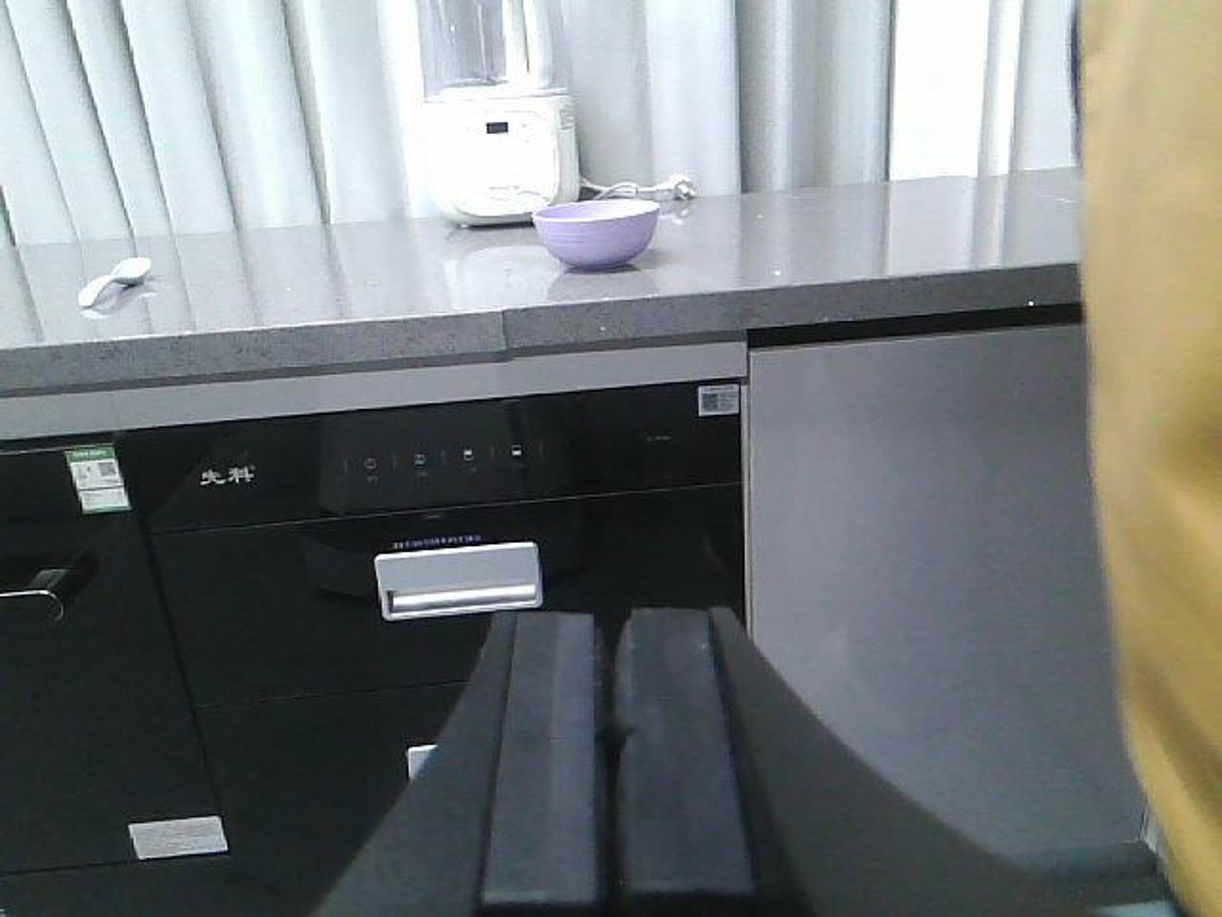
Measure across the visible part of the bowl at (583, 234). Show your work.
Real span ≈ 11.5 cm
Edge pixels: (539, 234), (652, 234)
Span in pixels = 652 − 539 = 113 px
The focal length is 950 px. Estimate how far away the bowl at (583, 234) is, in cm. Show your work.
Depth = focal length × real span ÷ span in pixels = 950 × 11.5 ÷ 113 = 96.7 cm
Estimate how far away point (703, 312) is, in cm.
87.0
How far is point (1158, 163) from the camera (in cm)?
24.9
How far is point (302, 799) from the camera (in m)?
1.05
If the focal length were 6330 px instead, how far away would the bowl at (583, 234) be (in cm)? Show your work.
Depth = focal length × real span ÷ span in pixels = 6330 × 11.5 ÷ 113 = 644.2 cm
